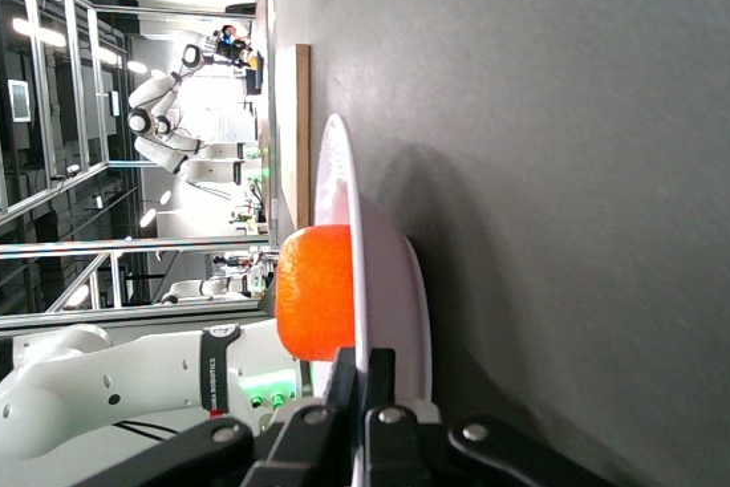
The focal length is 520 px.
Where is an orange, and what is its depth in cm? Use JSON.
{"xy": [315, 319], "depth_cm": 21.9}
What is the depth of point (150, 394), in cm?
69.4
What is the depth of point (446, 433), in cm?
11.8
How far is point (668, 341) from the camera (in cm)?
9.5
